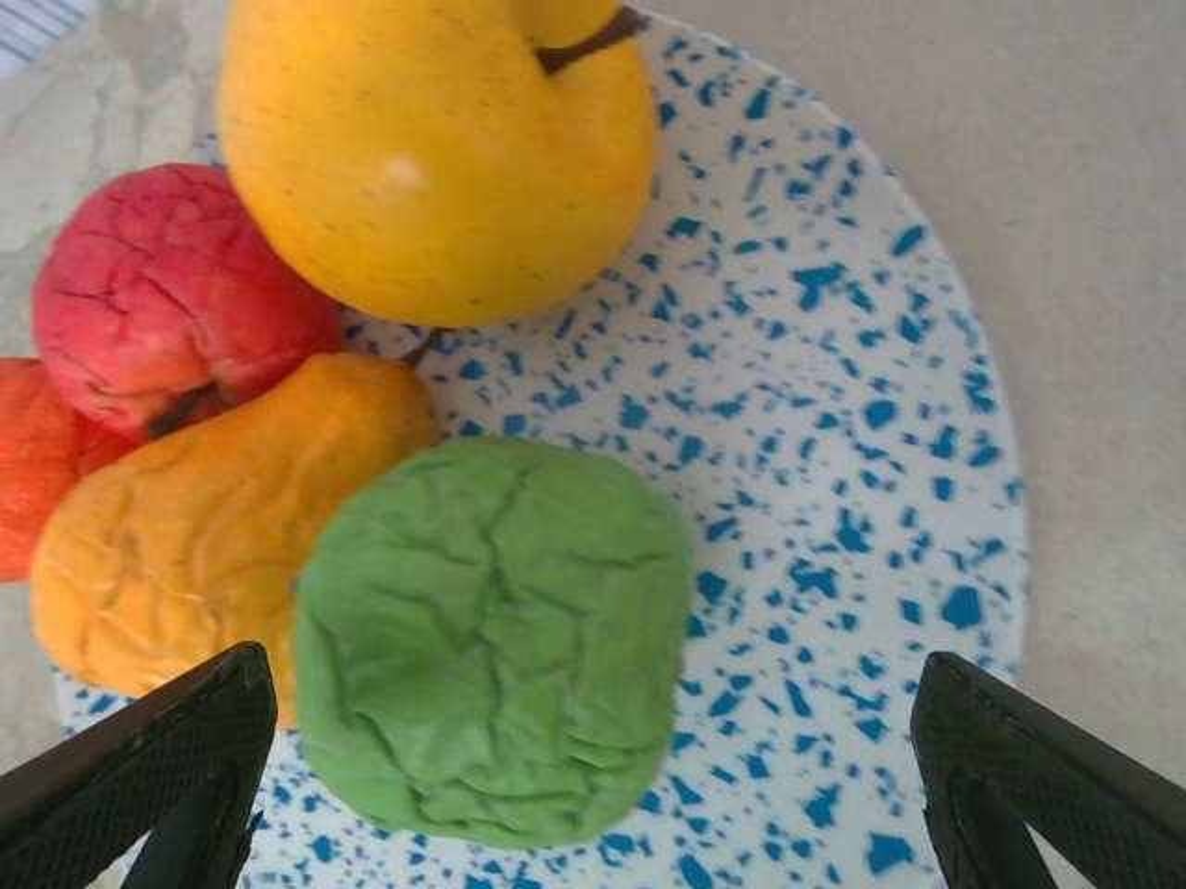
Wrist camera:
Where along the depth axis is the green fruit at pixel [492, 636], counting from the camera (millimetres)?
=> 98 millimetres or so.
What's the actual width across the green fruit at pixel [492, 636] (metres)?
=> The green fruit at pixel [492, 636]: about 0.058 metres.
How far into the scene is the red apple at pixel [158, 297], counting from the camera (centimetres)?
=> That's 14.0 centimetres.
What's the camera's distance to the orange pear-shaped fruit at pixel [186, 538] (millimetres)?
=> Close to 127 millimetres.
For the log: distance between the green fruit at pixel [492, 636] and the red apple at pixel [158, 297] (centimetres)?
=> Close to 9.8 centimetres.
